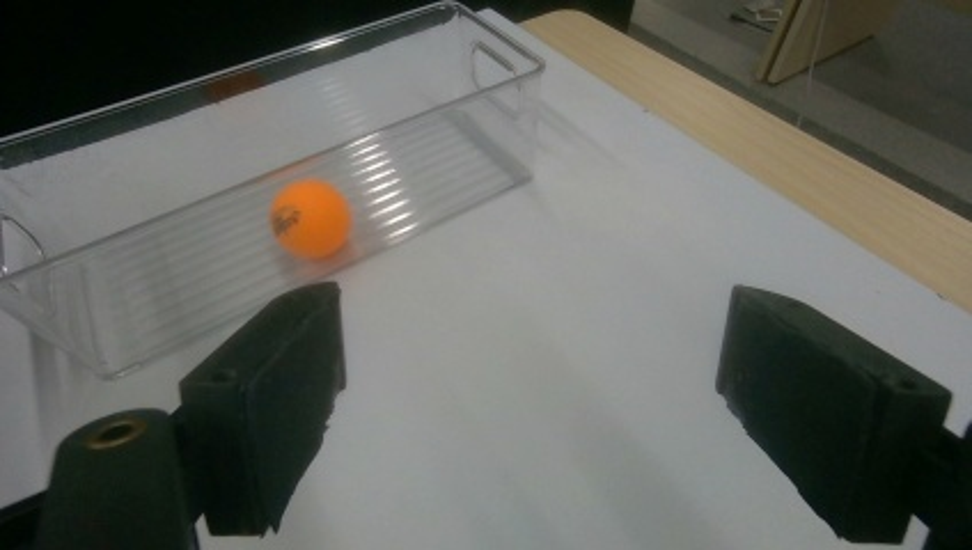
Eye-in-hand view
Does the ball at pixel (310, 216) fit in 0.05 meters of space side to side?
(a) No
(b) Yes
b
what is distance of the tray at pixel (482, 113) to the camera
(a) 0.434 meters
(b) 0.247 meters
b
